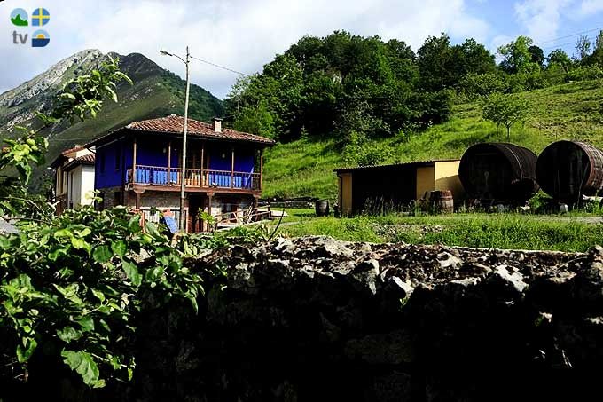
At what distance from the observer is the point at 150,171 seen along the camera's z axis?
26172mm

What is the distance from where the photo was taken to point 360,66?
75062 millimetres

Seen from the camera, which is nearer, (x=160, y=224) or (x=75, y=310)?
(x=75, y=310)

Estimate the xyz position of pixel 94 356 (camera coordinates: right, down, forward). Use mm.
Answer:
(-1195, 895, 3365)

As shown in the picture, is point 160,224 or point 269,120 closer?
point 160,224

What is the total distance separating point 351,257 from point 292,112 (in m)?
54.9

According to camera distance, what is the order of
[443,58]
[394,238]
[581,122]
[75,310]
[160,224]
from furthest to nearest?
[443,58] > [581,122] > [394,238] > [160,224] > [75,310]

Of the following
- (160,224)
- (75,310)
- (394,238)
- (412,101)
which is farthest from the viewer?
(412,101)

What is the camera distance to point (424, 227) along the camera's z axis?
10.8 meters

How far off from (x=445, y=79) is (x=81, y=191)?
45.8m

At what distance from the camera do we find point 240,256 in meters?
3.95

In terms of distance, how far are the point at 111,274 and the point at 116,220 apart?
0.47m

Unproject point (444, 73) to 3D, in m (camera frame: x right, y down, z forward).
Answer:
(17.12, -15.27, 69.75)

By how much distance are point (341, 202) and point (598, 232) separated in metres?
16.5

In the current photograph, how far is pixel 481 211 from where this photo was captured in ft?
52.0

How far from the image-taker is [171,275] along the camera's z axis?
3492 millimetres

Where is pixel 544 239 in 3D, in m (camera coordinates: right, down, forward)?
(3.50, 0.55, 8.38)

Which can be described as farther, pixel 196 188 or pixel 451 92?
pixel 451 92

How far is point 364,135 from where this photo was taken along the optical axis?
45.8m

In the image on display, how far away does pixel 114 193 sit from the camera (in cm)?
2903

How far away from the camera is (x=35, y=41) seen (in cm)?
626

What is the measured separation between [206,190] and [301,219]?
963 centimetres

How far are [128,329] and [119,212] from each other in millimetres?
843
